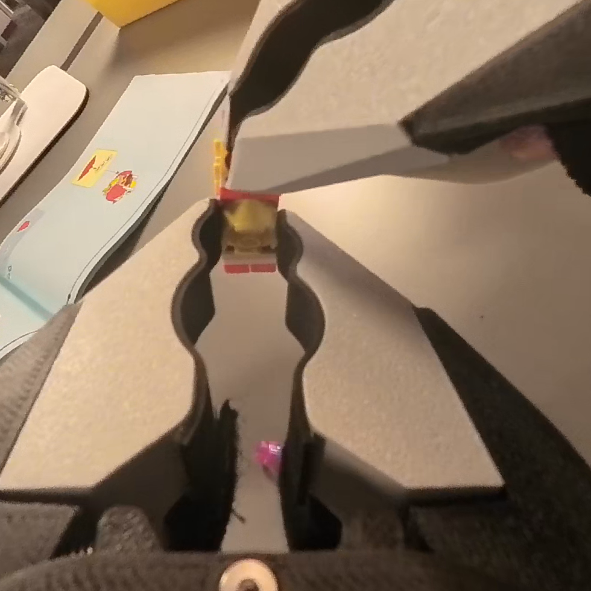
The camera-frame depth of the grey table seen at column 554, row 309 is 0.152 meters.
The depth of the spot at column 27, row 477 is 0.064 meters.
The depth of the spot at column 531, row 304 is 0.156 meters.
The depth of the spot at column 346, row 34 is 0.077 meters.
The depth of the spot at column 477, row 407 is 0.079 meters.
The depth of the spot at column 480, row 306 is 0.163 meters.
